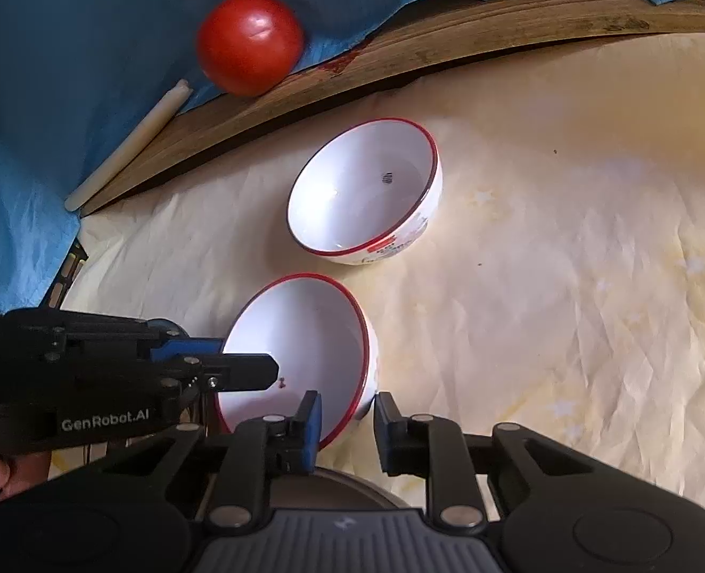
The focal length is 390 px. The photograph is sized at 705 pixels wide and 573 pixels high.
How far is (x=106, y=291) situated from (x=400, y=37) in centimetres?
40.2

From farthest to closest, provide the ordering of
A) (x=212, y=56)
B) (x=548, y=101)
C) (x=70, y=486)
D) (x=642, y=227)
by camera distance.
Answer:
(x=212, y=56) > (x=548, y=101) > (x=642, y=227) > (x=70, y=486)

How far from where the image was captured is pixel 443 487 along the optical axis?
0.06 metres

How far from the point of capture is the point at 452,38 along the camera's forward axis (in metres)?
0.17

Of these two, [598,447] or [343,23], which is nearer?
[598,447]

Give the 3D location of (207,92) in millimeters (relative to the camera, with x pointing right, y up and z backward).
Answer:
(-123, 169, -295)

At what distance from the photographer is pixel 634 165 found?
15.5cm

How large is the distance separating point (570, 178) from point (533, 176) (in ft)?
0.07

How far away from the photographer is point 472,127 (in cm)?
21.6

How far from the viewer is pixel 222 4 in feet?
0.63

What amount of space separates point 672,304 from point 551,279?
58mm

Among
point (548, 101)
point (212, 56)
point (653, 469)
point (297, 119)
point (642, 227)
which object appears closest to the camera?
point (653, 469)

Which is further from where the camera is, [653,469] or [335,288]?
[335,288]

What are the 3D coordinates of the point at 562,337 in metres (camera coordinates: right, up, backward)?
(0.087, -0.020, -0.147)

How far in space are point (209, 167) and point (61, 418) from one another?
11.55 inches

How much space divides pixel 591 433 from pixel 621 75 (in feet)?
0.54

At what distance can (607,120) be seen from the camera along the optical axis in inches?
6.23

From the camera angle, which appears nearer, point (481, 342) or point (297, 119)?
point (481, 342)

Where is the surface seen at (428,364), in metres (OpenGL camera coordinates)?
(0.035, -0.035, -0.174)

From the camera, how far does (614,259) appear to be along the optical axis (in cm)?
14.7

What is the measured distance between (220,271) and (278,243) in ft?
0.20

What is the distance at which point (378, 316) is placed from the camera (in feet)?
0.66

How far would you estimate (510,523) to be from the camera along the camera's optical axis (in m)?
0.05
